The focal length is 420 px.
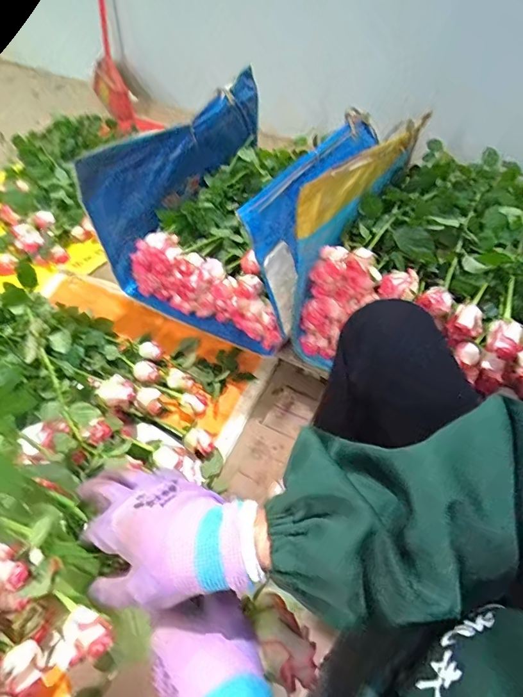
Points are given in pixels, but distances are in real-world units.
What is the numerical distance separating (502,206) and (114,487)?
840mm

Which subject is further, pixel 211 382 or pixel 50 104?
pixel 50 104

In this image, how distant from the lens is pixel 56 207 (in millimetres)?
1135

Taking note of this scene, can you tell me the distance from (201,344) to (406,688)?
2.331 feet

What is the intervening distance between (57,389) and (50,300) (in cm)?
41.2

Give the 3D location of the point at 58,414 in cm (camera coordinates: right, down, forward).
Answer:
(-31.9, 10.4, 65.7)

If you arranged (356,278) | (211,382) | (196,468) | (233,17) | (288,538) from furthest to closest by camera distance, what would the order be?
1. (233,17)
2. (211,382)
3. (196,468)
4. (356,278)
5. (288,538)

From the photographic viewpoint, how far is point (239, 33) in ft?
4.556

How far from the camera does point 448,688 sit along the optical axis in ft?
0.698

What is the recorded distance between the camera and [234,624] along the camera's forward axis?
296mm

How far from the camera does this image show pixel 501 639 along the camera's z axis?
22.3 centimetres

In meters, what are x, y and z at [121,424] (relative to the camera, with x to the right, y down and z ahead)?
(-0.244, 0.132, 0.729)

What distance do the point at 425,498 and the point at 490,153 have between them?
103.2 centimetres

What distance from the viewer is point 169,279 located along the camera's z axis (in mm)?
821

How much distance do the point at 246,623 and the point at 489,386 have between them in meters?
0.495

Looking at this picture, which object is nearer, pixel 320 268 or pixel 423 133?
pixel 320 268

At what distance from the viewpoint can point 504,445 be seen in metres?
0.280

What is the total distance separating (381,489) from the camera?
296 mm

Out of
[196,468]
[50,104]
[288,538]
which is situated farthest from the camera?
[50,104]

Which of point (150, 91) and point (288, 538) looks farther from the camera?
point (150, 91)

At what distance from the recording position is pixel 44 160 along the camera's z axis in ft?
4.103

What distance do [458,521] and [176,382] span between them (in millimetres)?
636

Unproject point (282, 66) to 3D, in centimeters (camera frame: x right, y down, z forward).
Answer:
(7.3, -96.4, 143.1)
